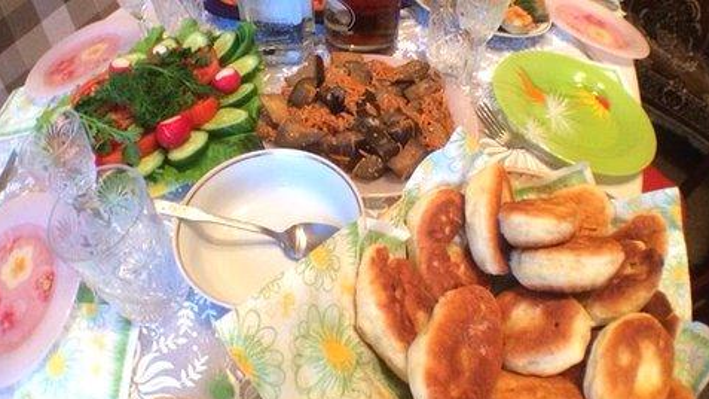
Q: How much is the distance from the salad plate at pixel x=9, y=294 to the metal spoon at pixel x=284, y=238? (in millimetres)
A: 278mm
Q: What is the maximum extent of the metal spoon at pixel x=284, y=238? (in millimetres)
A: 176mm
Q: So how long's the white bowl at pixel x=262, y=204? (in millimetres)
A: 195mm
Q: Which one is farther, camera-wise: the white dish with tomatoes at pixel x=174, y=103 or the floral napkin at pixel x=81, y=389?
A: the white dish with tomatoes
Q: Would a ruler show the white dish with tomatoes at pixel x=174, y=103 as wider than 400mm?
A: no
